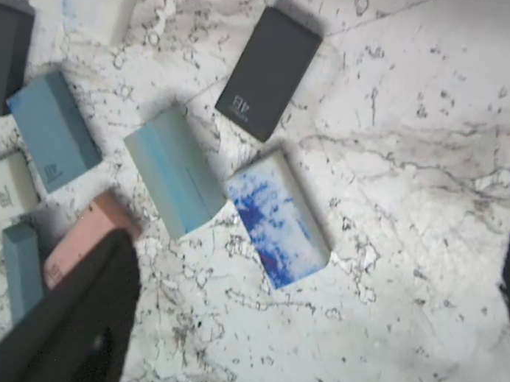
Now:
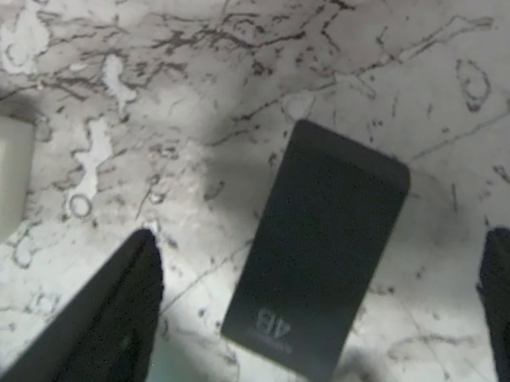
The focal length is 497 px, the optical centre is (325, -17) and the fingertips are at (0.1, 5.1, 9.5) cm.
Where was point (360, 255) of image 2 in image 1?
[291, 70]
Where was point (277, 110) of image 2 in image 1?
[262, 0]
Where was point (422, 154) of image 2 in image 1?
[331, 35]
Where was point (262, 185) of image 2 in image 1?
[247, 36]
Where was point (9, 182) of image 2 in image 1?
[123, 16]
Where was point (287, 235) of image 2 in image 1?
[255, 58]
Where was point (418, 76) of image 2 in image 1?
out of view
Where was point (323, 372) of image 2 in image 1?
[261, 137]
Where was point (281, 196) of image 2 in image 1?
[255, 35]
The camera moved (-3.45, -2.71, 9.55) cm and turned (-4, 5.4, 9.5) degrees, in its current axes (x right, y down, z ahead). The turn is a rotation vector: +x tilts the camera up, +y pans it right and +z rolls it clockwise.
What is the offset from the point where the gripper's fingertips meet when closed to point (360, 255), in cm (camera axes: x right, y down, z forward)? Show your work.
Match in image 1: (291, 70)
Lens distortion: small
With the camera's turn undone = (291, 70) rotated by (4, -5.4, -9.5) degrees = (256, 44)
Disparity in y = 44 − 255 = -211 px
Pixels from centre = 44 − (-17) = 61 px
Depth = (focal length × move down − pixels from centre × move ahead) / disparity = (497 × (-2.71) − 61 × 9.55) / (-211) = (-1346.87 − 582.55) / (-211) = -1929.42 / (-211) = 9.1 cm
Right of the camera ≈ 0.6 cm
Down from the camera ≈ 4.7 cm
Offset = (right, down, depth) − fingertips = (0.6, 4.7, 9.1) − (0.1, 5.1, 9.5) = (0.5, -0.4, -0.4) cm
Would the fingertips close on that exact spot? yes
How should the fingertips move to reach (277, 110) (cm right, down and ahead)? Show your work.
Match in image 1: (262, 0)
Lens distortion: small
With the camera's turn undone = (262, 0) rotated by (4, -5.4, -9.5) degrees = (215, -20)
Disparity in y = -20 − 110 = -130 px
Pixels from centre = -20 − (-17) = -3 px
Depth = (focal length × move down − pixels from centre × move ahead) / disparity = (497 × (-2.71) − (-3) × 9.55) / (-130) = (-1346.87 − (-28.65)) / (-130) = -1318.22 / (-130) = 10.1 cm
Right of the camera ≈ -1.0 cm
Down from the camera ≈ 2.4 cm
Offset = (right, down, depth) − fingertips = (-1.0, 2.4, 10.1) − (0.1, 5.1, 9.5) = (-1.1, -2.7, 0.6) cm
Would the fingertips close on that exact spot? no
